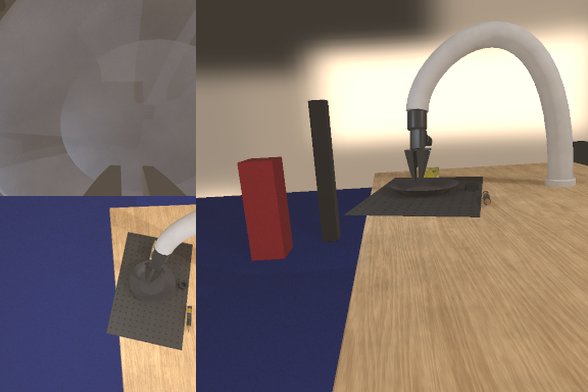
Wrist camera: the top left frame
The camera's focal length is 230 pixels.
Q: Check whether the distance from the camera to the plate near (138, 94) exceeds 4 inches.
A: yes
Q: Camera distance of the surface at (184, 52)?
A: Looks like 5.4 inches.
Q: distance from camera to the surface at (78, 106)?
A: Approximately 6.1 inches.
